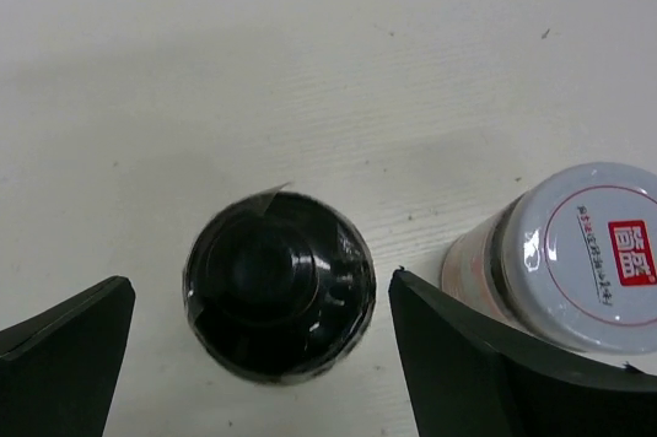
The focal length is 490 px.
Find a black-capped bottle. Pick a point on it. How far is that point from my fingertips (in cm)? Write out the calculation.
Where the fingertips would meet: at (259, 285), depth ~ 14.9 cm
Black-capped bottle: at (276, 290), depth ~ 12.8 cm
Forward = object depth - fingertip depth = 12.8 - 14.9 = -2.1 cm
Right of the fingertips ~ 0.5 cm
Down from the fingertips ~ -0.1 cm
Distance = sqrt(forward**2 + right**2 + down**2) = sqrt((-2.1)**2 + 0.5**2 + (-0.1)**2) = 2.2 cm
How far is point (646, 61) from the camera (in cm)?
26.4
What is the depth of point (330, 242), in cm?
13.7
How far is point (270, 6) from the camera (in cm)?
28.7
